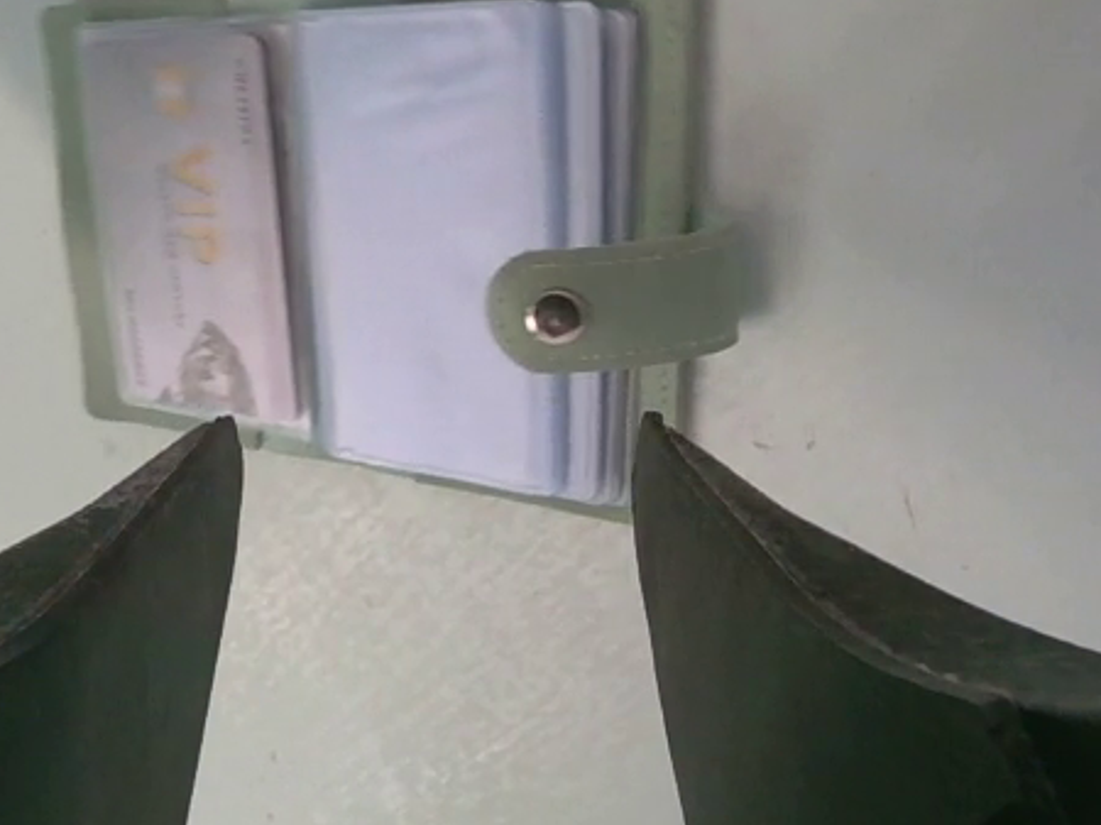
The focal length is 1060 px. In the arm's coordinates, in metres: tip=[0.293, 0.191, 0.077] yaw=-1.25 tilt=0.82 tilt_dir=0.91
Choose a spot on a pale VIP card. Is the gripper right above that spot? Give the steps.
Pale VIP card: at (182, 216)
Where the gripper would land: (546, 381)
Error right in the image ≈ -0.101 m
Error up in the image ≈ 0.019 m
Image right, in the arm's axes = (cos(yaw), sin(yaw)) = (cos(-1.25), sin(-1.25)) = (0.315, -0.949)
Image up, in the arm's axes = (-sin(yaw), cos(yaw)) = (0.949, 0.315)
Move = error right · image right + error up · image up = -0.101 · (0.315, -0.949) + 0.019 · (0.949, 0.315) = (-0.014, 0.102) m
New position = tip + move = (0.293, 0.191) + (-0.014, 0.102) = (0.279, 0.293) m
Distance to move = √((-0.014)² + 0.102²) = 0.103 m
Lined up (within 0.02 m)? 0.103 ≥ 0.02, so no
